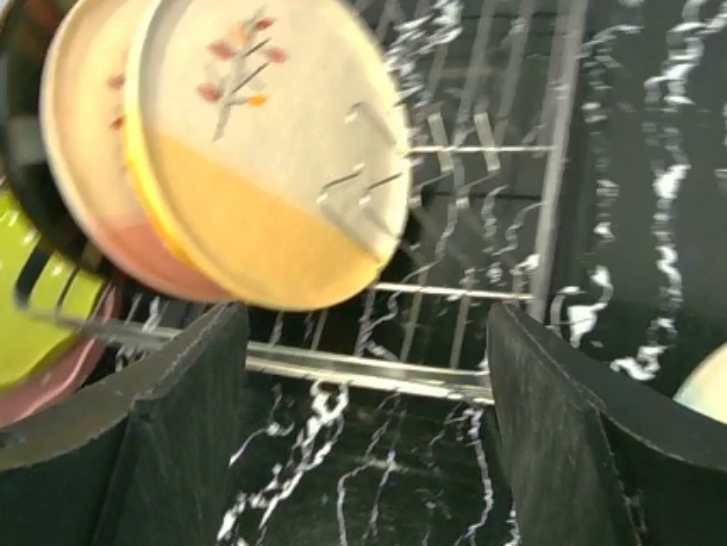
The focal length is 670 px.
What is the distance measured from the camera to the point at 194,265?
1.136ft

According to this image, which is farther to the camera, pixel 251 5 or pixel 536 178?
pixel 536 178

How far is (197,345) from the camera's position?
0.115 meters

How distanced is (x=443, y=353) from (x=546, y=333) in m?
0.290

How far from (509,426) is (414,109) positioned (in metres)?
0.419

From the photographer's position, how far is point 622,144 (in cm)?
43.9

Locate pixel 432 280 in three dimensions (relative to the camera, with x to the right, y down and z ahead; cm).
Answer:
(4.6, 0.5, 43.6)

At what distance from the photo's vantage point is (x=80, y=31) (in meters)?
0.352

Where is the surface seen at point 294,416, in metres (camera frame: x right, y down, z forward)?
(-0.043, 0.089, 0.421)

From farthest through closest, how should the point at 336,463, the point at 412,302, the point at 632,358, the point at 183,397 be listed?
the point at 412,302 → the point at 336,463 → the point at 632,358 → the point at 183,397

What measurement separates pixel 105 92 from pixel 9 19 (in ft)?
0.189

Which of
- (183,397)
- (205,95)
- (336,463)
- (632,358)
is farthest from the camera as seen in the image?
(336,463)

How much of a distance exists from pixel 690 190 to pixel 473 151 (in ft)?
0.483

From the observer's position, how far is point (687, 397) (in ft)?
1.075

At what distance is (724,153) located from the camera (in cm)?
41.2

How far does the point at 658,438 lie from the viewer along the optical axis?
0.243ft

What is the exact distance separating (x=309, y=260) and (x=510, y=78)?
232 mm

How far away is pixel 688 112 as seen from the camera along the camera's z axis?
43.4 cm

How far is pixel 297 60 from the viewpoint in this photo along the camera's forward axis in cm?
39.4

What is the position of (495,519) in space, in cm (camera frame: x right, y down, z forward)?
(6.9, 12.9, 35.3)

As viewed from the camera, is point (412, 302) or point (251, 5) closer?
point (251, 5)

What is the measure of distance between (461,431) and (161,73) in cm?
25.2

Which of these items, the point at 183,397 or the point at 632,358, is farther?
the point at 632,358
